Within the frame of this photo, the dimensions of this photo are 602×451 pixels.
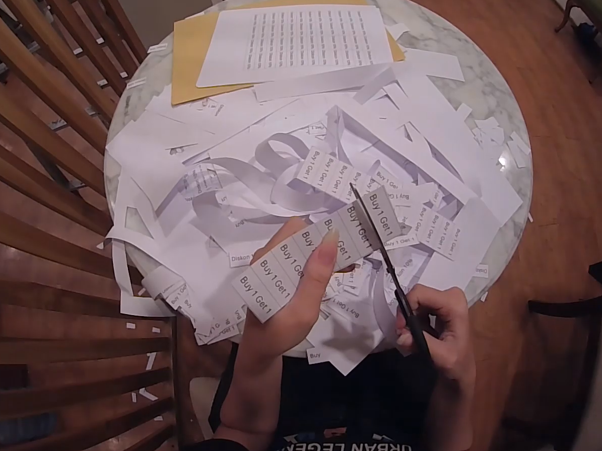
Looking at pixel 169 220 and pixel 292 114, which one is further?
pixel 292 114

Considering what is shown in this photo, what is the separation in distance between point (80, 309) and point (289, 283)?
534mm

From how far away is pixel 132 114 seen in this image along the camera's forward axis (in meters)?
0.427

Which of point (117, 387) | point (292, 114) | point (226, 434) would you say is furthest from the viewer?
point (117, 387)

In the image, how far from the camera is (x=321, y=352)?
320 mm

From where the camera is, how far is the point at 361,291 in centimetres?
33.6

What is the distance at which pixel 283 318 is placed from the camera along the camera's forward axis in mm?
209

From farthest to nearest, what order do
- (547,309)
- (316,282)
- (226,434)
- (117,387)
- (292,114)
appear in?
(547,309)
(117,387)
(292,114)
(226,434)
(316,282)

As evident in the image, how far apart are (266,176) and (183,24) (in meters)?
0.397

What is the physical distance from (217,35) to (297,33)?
144mm

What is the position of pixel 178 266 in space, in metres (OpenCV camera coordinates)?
(-0.144, 0.050, 0.350)

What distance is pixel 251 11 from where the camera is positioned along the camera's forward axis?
18.88 inches

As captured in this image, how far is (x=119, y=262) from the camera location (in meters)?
0.366

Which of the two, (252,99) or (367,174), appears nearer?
(367,174)

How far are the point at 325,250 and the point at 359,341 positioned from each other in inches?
6.65

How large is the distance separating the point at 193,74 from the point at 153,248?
286 millimetres

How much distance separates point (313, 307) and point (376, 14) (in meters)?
0.523

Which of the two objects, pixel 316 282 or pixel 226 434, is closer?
pixel 316 282

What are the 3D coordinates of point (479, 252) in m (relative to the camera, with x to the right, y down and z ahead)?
(0.222, 0.035, 0.341)

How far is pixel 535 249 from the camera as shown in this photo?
977 millimetres

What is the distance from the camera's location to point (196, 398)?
0.516 m

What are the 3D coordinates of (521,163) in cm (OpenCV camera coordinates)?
(32.9, -8.6, 37.0)

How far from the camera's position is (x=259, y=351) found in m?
0.224
